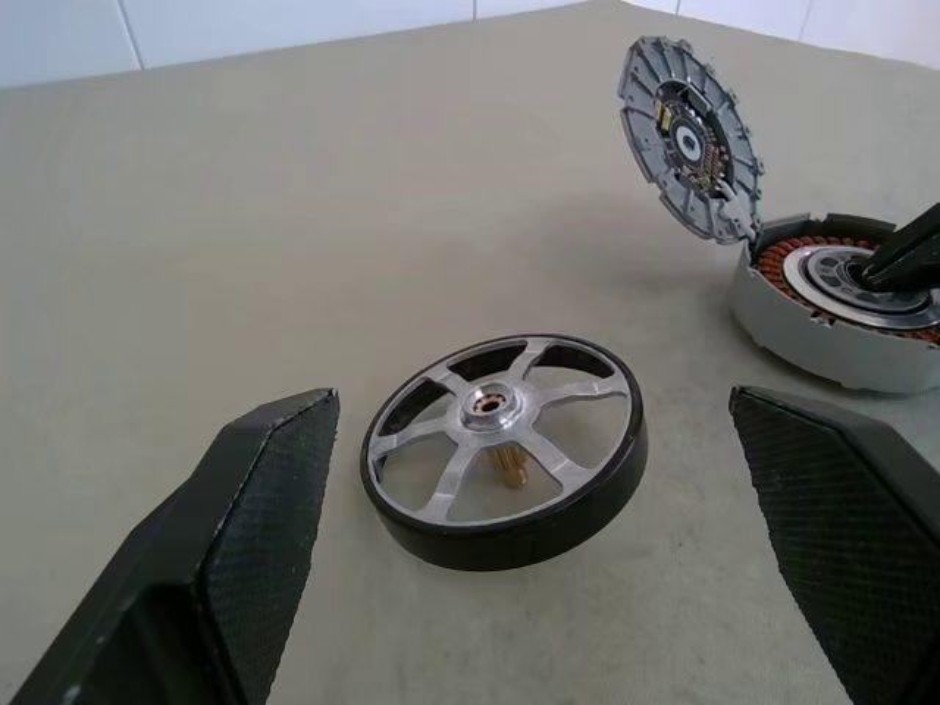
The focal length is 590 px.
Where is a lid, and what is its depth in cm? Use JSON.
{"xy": [686, 132], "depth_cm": 23.5}
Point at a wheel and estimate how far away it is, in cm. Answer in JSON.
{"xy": [494, 404], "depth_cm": 16.9}
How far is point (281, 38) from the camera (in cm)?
59.8
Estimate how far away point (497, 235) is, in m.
0.295
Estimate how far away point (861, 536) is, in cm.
6.8
